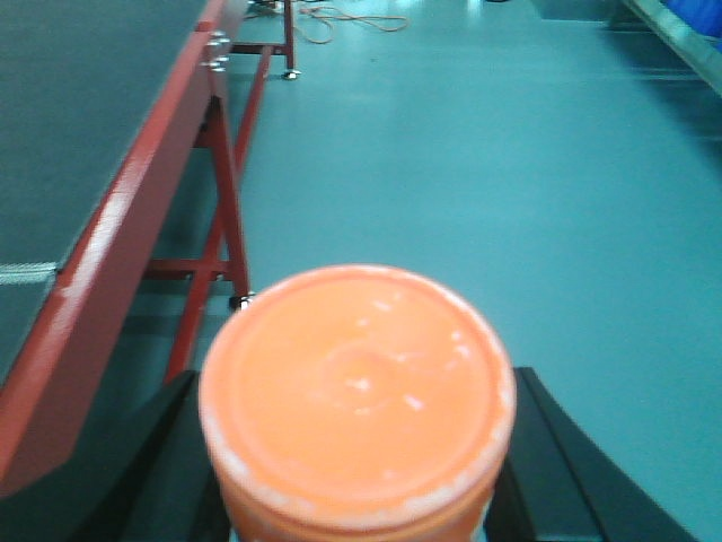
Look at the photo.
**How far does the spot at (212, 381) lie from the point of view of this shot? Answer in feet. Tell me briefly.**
Depth: 0.3 ft.

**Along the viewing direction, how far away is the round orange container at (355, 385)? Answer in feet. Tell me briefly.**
It's roughly 0.3 ft from the lens.

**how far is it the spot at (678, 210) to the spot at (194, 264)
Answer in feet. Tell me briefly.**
I'd say 5.1 ft.

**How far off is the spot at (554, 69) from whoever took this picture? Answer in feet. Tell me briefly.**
Estimated at 8.4 ft.

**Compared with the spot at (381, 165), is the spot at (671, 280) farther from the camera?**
No

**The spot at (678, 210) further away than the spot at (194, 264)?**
Yes

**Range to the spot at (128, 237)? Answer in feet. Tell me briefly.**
Depth: 2.0 ft.

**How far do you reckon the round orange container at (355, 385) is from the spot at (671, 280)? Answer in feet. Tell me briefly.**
Roughly 5.9 ft in a straight line.

